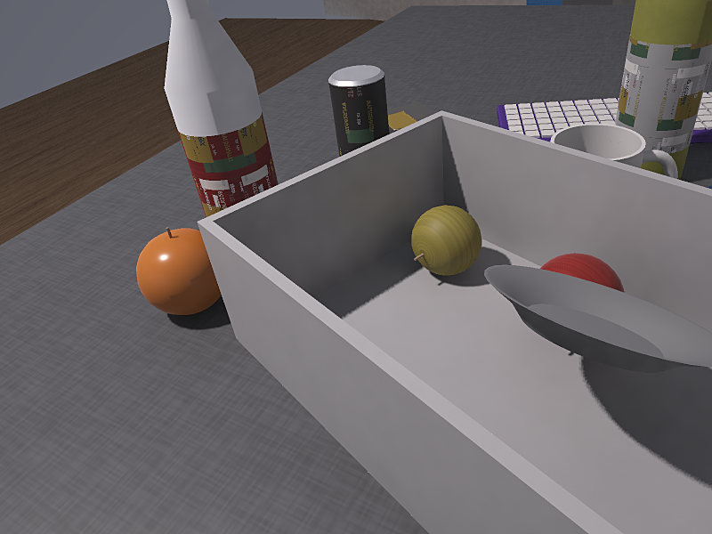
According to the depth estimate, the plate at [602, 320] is thirty-five centimetres from the camera.
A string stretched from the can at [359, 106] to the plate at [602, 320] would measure thirty-nine centimetres.
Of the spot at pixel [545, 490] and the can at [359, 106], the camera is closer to the spot at pixel [545, 490].
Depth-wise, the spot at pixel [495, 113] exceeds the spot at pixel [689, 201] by forty-four centimetres.
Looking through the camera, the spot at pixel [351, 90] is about sixty-two centimetres away.
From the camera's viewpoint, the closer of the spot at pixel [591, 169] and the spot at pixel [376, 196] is the spot at pixel [591, 169].
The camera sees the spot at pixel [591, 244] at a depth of forty-five centimetres.
